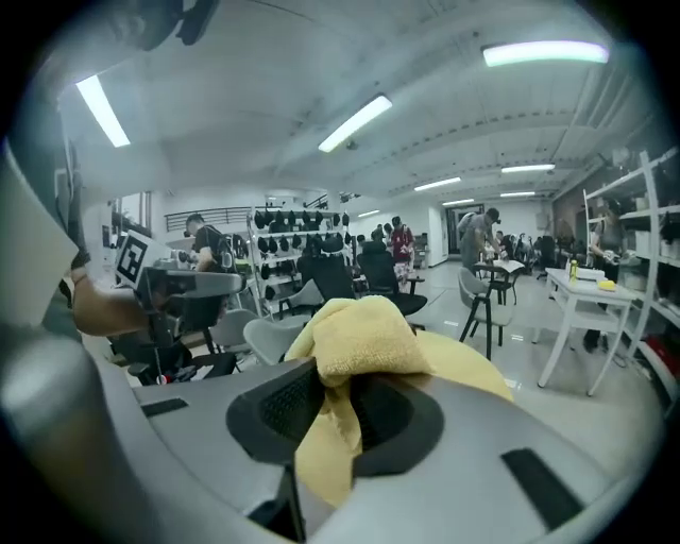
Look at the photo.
Of point column 286, row 248 and point column 351, row 286, which has the smaller depth?
point column 351, row 286
Of point column 337, row 245 and point column 403, row 160, which has the smaller depth?
point column 337, row 245
Of point column 242, row 140 and point column 308, row 219, which has the smaller depth?
point column 242, row 140
